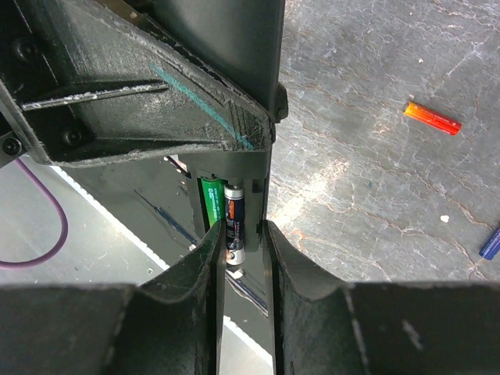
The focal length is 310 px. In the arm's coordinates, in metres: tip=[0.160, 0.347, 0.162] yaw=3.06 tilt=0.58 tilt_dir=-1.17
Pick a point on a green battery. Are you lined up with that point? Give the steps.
Green battery: at (212, 187)
Spot straight below the gripper: (244, 225)
Offset right in the picture ≈ -0.008 m
Offset up in the picture ≈ 0.024 m
Picture right, in the arm's axes = (cos(yaw), sin(yaw)) = (cos(3.06), sin(3.06)) = (-0.997, 0.082)
Picture up, in the arm's axes = (-sin(yaw), cos(yaw)) = (-0.082, -0.997)
Move = offset right × picture right + offset up × picture up = -0.008 × (-0.997, 0.082) + 0.024 × (-0.082, -0.997) = (0.006, -0.025) m
Goal = tip + move = (0.160, 0.347) + (0.006, -0.025) = (0.166, 0.322) m
Distance to move = √(0.006² + (-0.025)²) = 0.026 m
Lined up (within 0.02 m)? 0.026 ≥ 0.02, so no
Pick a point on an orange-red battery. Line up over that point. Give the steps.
Orange-red battery: at (414, 111)
Spot straight below the gripper: (244, 225)
Offset right in the picture ≈ 0.095 m
Offset up in the picture ≈ 0.040 m
Picture right, in the arm's axes = (cos(yaw), sin(yaw)) = (cos(3.06), sin(3.06)) = (-0.997, 0.082)
Picture up, in the arm's axes = (-sin(yaw), cos(yaw)) = (-0.082, -0.997)
Move = offset right × picture right + offset up × picture up = 0.095 × (-0.997, 0.082) + 0.040 × (-0.082, -0.997) = (-0.098, -0.032) m
Goal = tip + move = (0.160, 0.347) + (-0.098, -0.032) = (0.062, 0.315) m
Distance to move = √((-0.098)² + (-0.032)²) = 0.103 m
Already lined up (within 0.02 m)? 0.103 ≥ 0.02, so no
